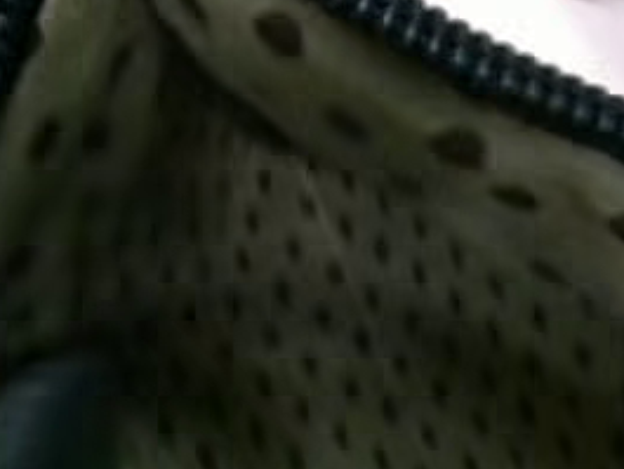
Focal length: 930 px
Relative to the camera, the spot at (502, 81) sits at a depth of 6.1 cm.
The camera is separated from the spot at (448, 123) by 6.3 cm.
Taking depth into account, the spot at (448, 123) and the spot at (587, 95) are 0.9 cm apart.
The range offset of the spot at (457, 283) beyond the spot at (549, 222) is 4.5 cm.
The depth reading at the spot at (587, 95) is 6.1 cm.
